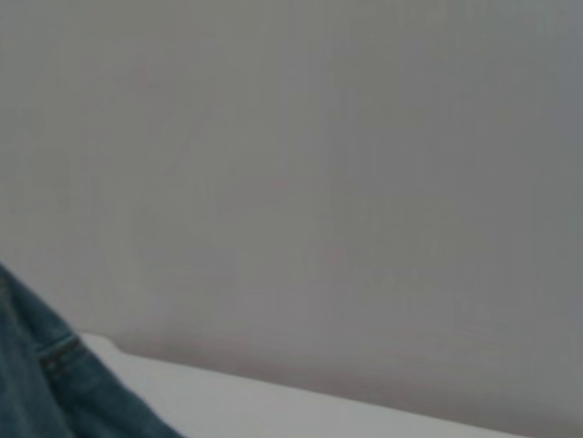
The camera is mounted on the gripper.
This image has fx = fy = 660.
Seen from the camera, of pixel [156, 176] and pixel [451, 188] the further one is pixel [156, 176].
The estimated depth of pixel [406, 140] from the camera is 0.42 m.
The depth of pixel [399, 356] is 0.45 m.
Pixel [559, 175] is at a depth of 0.38 m.
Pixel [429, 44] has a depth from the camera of 0.40 m.
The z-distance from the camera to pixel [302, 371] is 0.49 m.
